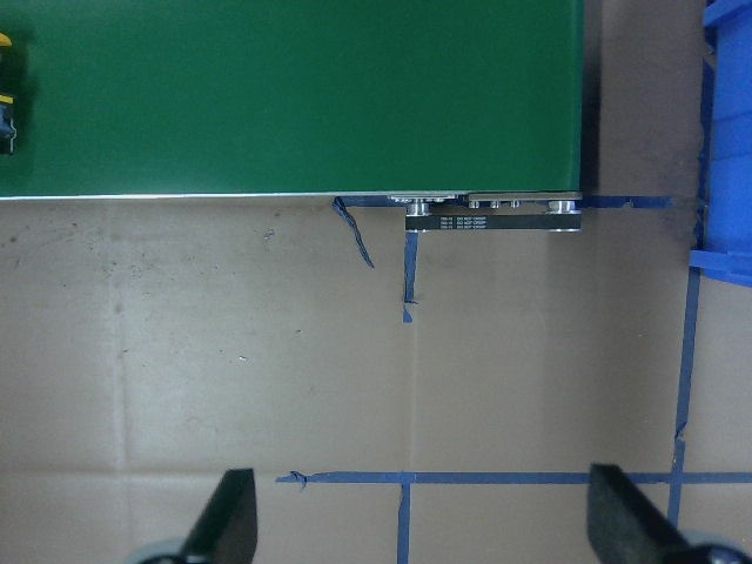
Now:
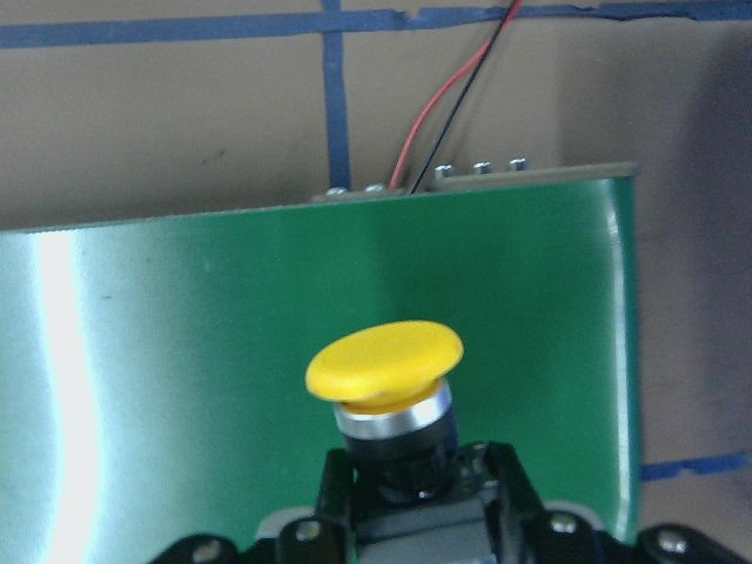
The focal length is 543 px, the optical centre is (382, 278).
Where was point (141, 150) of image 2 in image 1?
out of view
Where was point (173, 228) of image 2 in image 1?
out of view
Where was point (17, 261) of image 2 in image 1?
out of view
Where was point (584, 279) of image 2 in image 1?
[552, 27]
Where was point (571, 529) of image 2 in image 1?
on the gripper
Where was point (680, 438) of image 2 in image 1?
[623, 183]
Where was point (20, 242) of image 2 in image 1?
out of view
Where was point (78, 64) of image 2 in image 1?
out of view
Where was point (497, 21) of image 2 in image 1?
out of view
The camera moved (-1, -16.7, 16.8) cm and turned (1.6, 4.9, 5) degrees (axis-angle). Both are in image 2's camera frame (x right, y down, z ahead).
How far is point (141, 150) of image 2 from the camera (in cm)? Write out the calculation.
Match in image 1: out of view, so can't triangulate
Estimated depth ≈ 25.4 cm
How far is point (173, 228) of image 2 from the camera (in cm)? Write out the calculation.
Match in image 1: out of view, so can't triangulate
Estimated depth ≈ 19.2 cm
